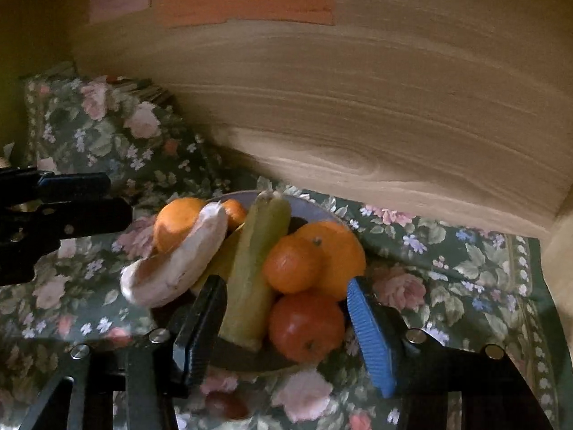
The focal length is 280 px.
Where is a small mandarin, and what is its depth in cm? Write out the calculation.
Position in the image: (292, 263)
Edge pixels: (280, 293), (306, 240)
Span in the image = √((306 - 280)² + (293 - 240)²) = 59 px
True span ≈ 3.7 cm
Distance from the camera = focal length × true span / span in the image = 280 × 3.7 / 59 = 17.6 cm
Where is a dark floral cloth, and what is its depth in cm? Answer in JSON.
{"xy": [429, 277], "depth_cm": 24.4}
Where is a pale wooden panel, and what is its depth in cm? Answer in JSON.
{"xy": [384, 97], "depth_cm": 24.8}
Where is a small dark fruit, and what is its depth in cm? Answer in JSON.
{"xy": [226, 404], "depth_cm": 15.1}
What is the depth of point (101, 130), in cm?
25.8
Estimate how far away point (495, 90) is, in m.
0.191
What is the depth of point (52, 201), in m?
0.134
